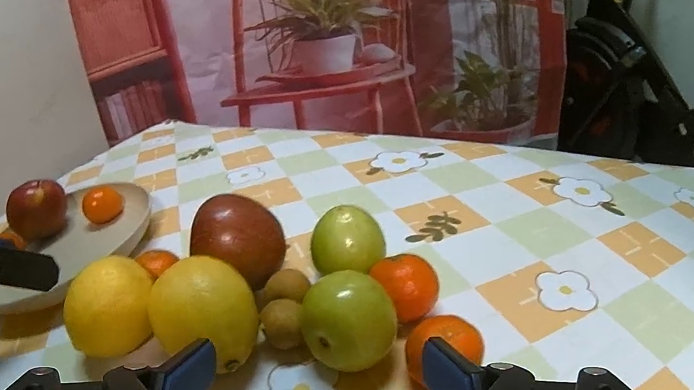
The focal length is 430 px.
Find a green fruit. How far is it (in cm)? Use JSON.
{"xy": [349, 325], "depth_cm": 18.6}
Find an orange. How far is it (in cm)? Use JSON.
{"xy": [410, 281], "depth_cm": 21.7}
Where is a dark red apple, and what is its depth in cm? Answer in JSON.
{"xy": [37, 206], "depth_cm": 34.4}
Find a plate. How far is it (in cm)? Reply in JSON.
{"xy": [81, 242], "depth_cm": 35.8}
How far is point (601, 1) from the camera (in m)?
0.884
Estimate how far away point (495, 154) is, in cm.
40.7
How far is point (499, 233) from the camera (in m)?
0.289
